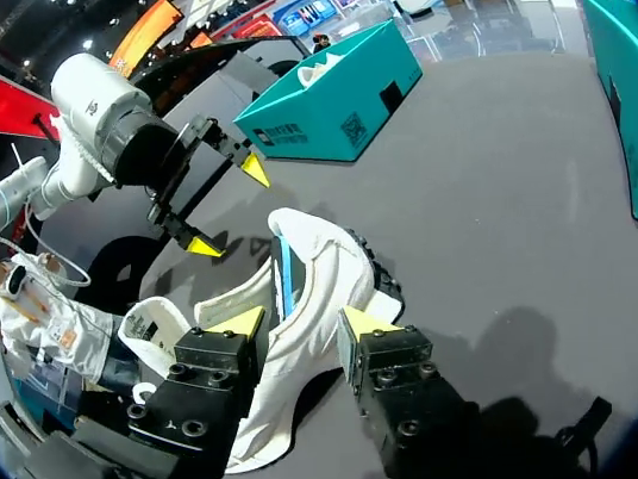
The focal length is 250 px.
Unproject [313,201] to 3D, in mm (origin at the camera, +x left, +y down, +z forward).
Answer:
(8, -59, 394)

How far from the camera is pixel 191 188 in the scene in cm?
227.7

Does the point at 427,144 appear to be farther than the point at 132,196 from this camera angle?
No

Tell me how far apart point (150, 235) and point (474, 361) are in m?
2.670

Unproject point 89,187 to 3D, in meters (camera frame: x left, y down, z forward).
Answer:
(0.356, -0.072, 0.267)

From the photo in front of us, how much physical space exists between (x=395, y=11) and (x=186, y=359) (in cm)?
641.3

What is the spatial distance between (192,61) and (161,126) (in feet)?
8.429

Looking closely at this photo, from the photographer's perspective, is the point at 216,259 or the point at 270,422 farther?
the point at 216,259

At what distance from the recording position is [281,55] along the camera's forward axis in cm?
233.6

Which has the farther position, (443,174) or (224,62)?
(224,62)

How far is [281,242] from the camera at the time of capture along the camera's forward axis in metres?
0.175

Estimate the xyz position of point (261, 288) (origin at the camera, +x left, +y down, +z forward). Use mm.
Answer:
(49, 43, 213)

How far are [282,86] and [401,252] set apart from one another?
61.0cm

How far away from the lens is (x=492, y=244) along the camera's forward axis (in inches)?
7.25

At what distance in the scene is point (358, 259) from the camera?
0.185m

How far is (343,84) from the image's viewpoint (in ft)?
1.084

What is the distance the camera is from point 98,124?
6.89 inches

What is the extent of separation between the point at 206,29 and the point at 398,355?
21.031 ft

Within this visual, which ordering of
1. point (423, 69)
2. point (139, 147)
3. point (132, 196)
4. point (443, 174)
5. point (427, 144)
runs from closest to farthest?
point (139, 147) → point (443, 174) → point (427, 144) → point (423, 69) → point (132, 196)

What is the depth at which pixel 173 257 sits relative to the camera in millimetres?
678

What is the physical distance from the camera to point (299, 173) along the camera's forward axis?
0.485 m

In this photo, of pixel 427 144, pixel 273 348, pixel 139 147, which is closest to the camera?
pixel 273 348

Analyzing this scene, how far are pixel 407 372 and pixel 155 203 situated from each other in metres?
0.283
